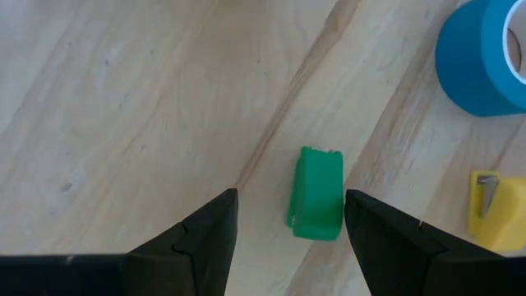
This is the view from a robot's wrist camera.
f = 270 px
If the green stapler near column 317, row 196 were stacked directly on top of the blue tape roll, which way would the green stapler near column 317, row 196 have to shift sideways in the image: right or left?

right

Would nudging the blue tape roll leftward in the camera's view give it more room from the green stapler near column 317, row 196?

no

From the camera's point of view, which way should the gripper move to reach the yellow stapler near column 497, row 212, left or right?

right

